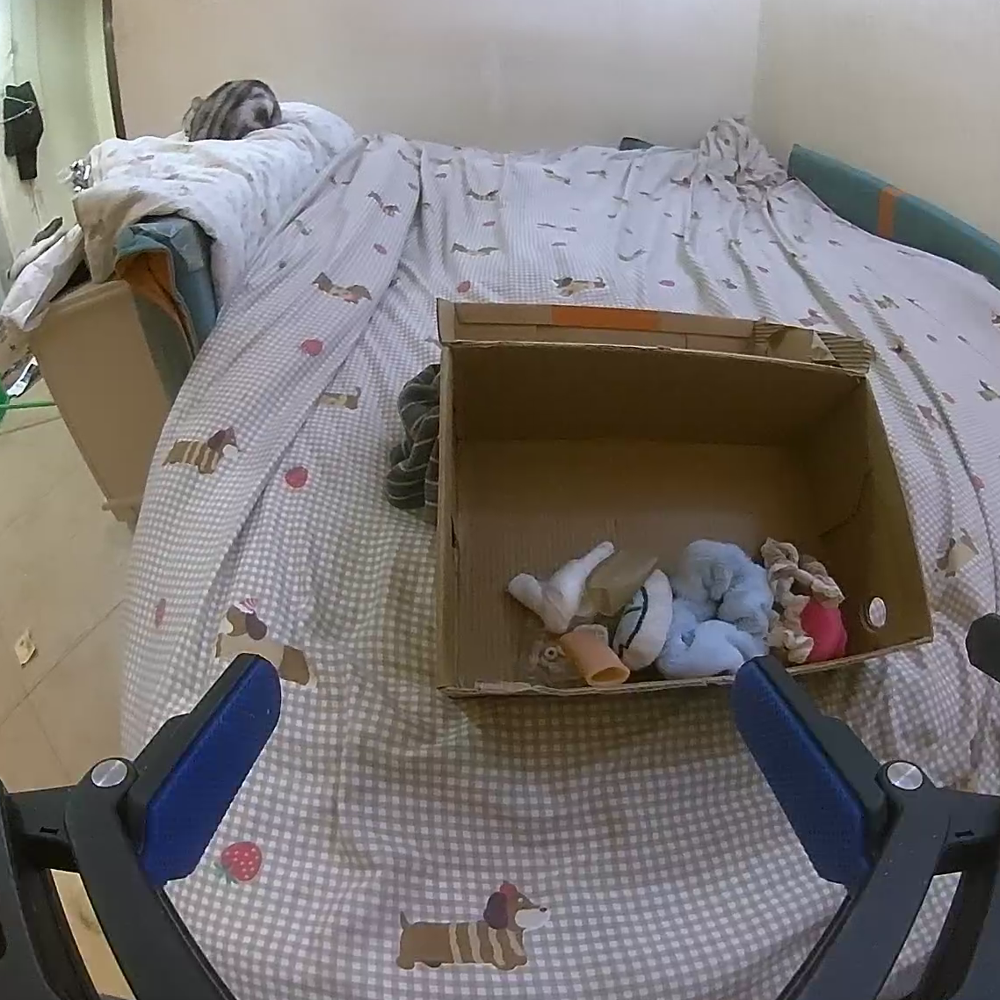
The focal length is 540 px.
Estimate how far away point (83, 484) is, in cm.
109.6
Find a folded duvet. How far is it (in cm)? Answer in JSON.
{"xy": [206, 183], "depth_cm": 47.3}
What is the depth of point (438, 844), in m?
0.234
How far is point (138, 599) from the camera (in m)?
0.368
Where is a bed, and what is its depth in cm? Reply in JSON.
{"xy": [601, 824], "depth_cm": 24.4}
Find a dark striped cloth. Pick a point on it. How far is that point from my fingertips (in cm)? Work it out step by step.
Where the fingertips would meet: at (505, 639), depth ≈ 13.1 cm
Dark striped cloth: at (416, 446), depth ≈ 39.4 cm
Forward = object depth - fingertip depth = 39.4 - 13.1 = 26.3 cm
Right of the fingertips ≈ -6.6 cm
Down from the fingertips ≈ -7.3 cm
Straight-line distance = √(forward² + right² + down²) = √(26.3² + (-6.6)² + (-7.3)²) = 28.1 cm
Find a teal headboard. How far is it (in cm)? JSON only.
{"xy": [909, 213], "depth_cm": 91.4}
